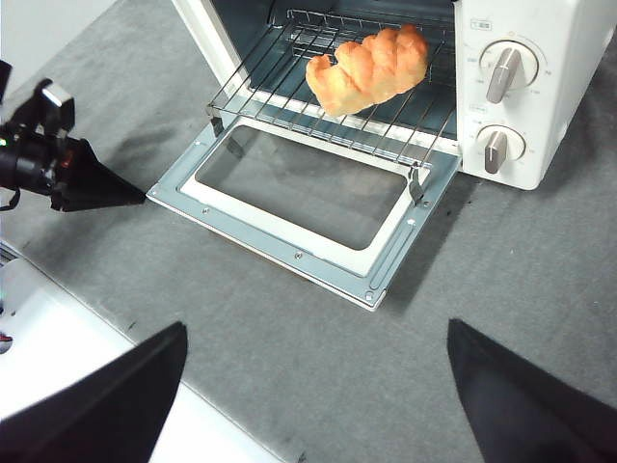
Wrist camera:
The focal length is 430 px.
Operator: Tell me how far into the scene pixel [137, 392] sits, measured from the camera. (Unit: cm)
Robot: 9.4 centimeters
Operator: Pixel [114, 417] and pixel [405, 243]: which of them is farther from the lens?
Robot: Pixel [405, 243]
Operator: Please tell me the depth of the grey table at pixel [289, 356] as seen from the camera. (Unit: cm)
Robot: 38.0 centimeters
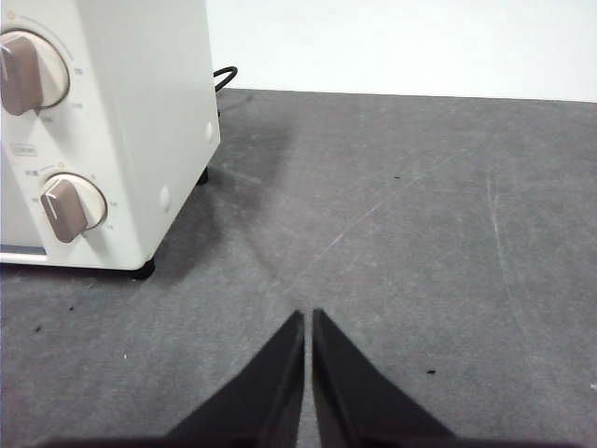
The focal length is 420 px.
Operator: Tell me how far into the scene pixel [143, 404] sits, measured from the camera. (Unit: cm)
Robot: 22.4 centimeters
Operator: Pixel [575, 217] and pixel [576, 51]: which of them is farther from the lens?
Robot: Pixel [576, 51]
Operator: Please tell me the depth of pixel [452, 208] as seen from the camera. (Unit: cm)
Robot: 39.3 centimeters
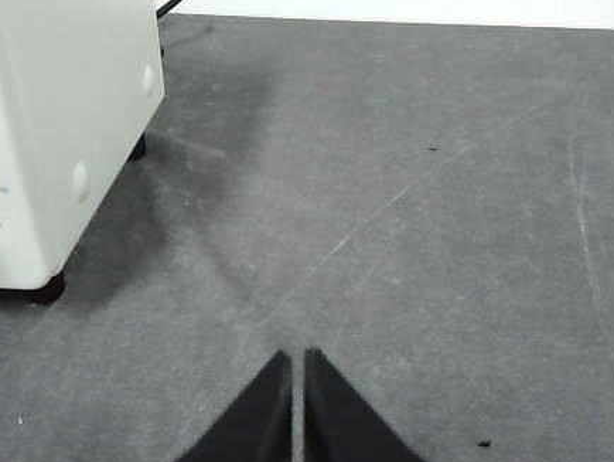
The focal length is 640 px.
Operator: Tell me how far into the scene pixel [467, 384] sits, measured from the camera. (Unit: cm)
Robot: 27.1 centimeters
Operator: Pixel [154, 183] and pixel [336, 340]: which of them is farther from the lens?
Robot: Pixel [154, 183]
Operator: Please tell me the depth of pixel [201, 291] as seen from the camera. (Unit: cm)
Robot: 31.3 centimeters
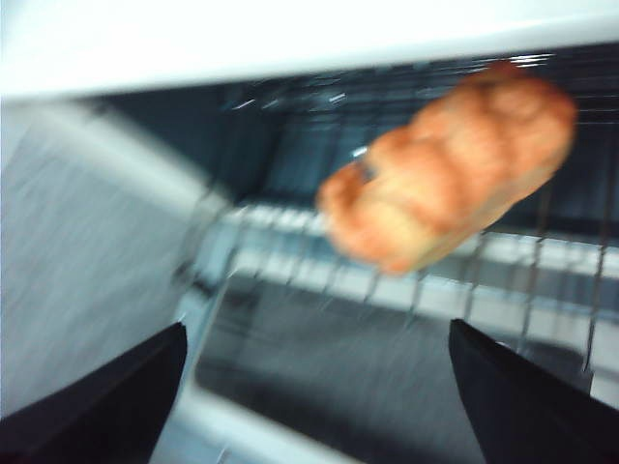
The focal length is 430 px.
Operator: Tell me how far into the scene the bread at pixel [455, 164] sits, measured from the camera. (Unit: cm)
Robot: 16.5 centimeters
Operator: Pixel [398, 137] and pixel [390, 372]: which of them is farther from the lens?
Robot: Pixel [390, 372]
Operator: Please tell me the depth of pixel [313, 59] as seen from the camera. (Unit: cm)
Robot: 10.7 centimeters
